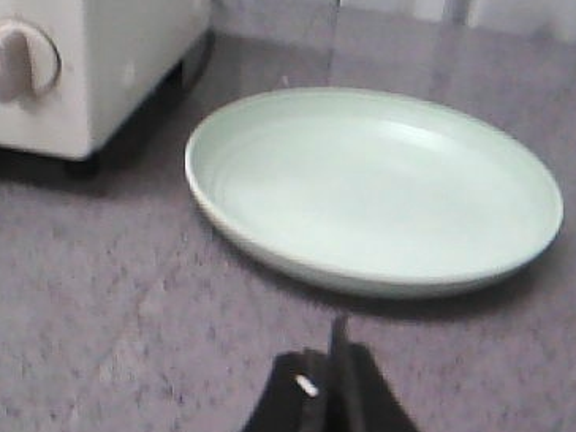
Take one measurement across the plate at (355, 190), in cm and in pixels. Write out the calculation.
Physical size ≈ 18.6 cm
Opposite edges: (185, 156), (557, 230)
Size in the image = √((557 − 185)² + (230 − 156)²) = 379 px
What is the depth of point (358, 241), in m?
0.387
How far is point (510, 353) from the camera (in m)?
0.337
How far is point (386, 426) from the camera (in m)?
0.089
